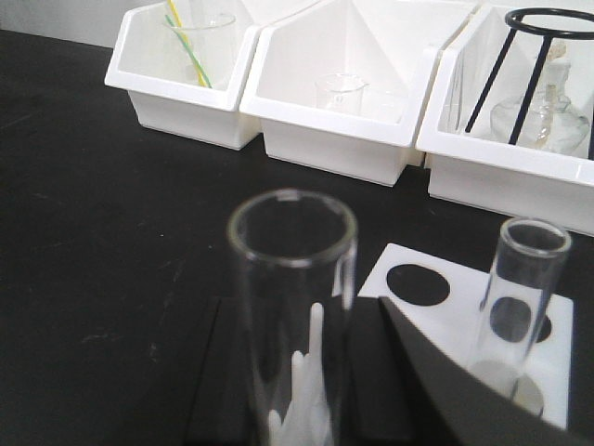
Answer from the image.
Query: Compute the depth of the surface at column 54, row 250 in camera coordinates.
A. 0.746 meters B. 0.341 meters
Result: B. 0.341 meters
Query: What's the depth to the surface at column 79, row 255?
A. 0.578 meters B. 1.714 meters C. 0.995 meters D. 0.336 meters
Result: D. 0.336 meters
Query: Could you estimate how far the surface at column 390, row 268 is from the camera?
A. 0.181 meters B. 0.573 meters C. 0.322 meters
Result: A. 0.181 meters
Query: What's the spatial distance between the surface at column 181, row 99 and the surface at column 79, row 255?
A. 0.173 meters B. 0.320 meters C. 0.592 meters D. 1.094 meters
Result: A. 0.173 meters
